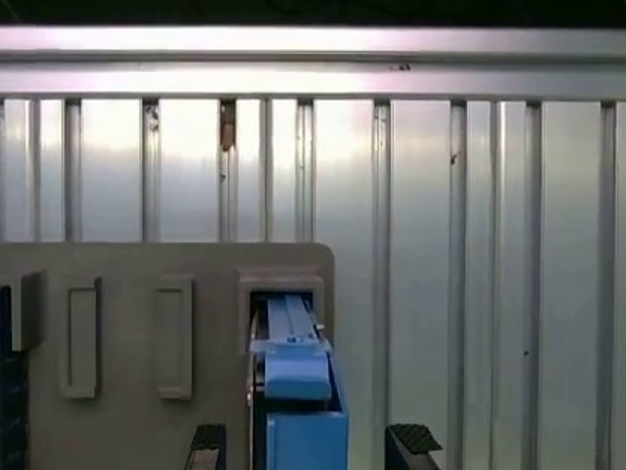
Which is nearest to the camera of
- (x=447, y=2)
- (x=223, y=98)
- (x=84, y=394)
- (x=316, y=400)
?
(x=316, y=400)

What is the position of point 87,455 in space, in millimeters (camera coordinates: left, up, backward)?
(114, -112, -295)

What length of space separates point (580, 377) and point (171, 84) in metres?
0.265

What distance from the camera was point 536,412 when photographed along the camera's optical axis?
32.6 centimetres

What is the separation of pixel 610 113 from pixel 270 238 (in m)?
0.192

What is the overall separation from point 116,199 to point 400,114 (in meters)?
0.154

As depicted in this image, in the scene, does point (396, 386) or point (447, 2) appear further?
point (447, 2)

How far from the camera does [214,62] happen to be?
0.993 feet

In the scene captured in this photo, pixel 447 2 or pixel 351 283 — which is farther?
pixel 447 2

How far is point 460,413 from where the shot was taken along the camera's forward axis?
324 mm

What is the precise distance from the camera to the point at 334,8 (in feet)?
3.549

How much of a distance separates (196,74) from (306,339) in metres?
0.176

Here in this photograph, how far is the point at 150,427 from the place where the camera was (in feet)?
0.974

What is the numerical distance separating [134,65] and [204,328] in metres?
0.140

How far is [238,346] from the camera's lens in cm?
29.6

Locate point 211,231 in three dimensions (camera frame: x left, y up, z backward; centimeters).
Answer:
(5.2, 0.2, -30.5)

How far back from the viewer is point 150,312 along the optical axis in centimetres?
29.4

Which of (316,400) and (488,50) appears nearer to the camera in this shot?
(316,400)

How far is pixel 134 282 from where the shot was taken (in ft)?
0.961

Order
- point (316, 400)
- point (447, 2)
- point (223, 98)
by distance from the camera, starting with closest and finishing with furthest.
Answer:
point (316, 400) → point (223, 98) → point (447, 2)

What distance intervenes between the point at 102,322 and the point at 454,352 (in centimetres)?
18.3

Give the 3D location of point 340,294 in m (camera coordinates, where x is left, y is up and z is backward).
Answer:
(-0.014, -0.031, -0.314)

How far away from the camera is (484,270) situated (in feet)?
1.049
